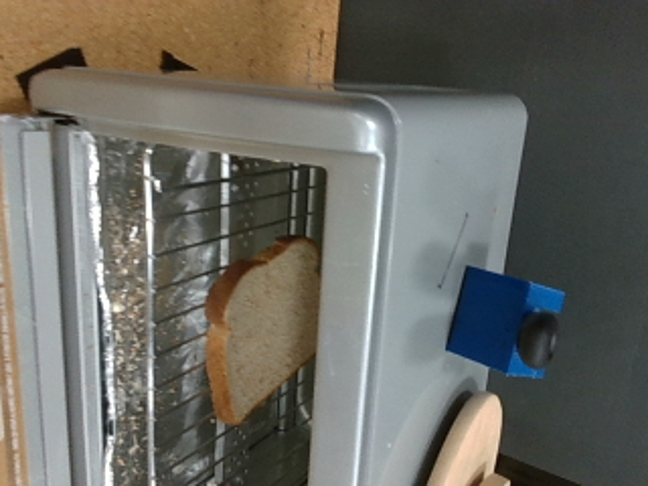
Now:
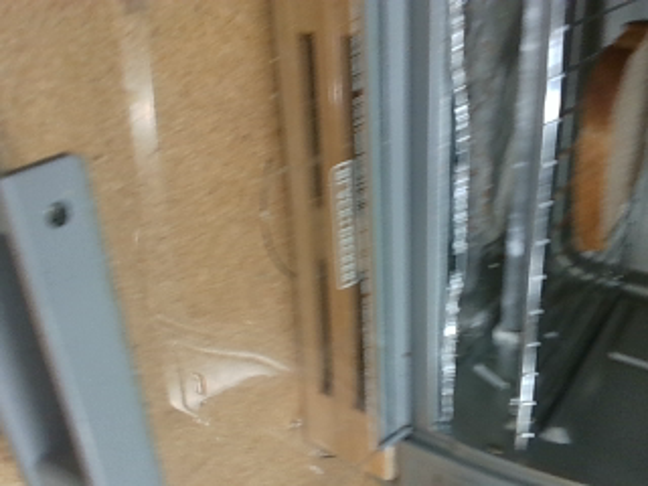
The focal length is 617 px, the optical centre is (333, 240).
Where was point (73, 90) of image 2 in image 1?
out of view
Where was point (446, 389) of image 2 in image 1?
out of view
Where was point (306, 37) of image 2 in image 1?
out of view
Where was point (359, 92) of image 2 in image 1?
[10, 283]
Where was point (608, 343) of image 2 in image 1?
out of view
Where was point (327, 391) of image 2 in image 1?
out of view
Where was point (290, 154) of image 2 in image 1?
out of view
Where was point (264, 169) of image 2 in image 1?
out of view
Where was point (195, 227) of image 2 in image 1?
out of view
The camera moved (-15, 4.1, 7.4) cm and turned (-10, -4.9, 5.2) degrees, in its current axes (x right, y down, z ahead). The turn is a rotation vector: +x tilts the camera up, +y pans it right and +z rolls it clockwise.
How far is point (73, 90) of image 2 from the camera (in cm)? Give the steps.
In image 1: out of view, so can't triangulate
Estimated depth ≈ 22.3 cm
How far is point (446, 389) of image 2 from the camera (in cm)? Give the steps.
In image 1: out of view, so can't triangulate
Estimated depth ≈ 34.3 cm
